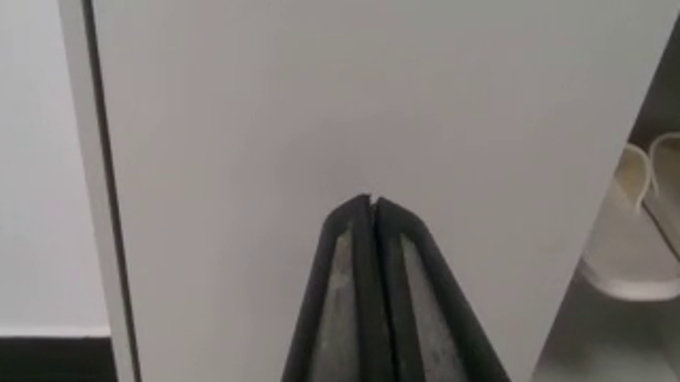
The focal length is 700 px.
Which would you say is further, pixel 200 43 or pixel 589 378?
pixel 589 378

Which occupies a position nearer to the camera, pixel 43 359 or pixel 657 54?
pixel 657 54

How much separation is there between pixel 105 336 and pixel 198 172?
432 millimetres

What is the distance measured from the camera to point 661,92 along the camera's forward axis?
1.914 ft

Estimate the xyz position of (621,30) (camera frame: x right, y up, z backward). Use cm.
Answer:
(10.3, 5.8, -26.6)

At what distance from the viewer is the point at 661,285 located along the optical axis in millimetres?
392

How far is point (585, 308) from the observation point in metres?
0.66

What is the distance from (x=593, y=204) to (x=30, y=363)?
0.55m

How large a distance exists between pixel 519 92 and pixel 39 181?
41.8 centimetres

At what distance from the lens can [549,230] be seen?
318 mm

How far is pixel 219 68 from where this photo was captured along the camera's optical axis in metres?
0.25

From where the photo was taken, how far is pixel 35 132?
53.0 centimetres

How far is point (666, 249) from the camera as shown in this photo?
1.403 feet

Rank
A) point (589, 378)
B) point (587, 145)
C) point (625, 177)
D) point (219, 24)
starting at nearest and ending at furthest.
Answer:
point (219, 24) < point (587, 145) < point (625, 177) < point (589, 378)

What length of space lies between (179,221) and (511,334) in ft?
0.59

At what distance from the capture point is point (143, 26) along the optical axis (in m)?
0.24

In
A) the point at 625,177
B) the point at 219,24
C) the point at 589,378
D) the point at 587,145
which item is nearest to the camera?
the point at 219,24

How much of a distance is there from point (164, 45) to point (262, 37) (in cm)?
3.4

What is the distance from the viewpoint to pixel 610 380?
59.7cm

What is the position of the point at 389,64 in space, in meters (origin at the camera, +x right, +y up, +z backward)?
(0.018, 0.045, -0.260)

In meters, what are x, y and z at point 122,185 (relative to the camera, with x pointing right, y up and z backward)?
(-0.085, 0.002, -0.270)

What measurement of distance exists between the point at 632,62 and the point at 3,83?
425mm

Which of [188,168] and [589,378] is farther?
[589,378]
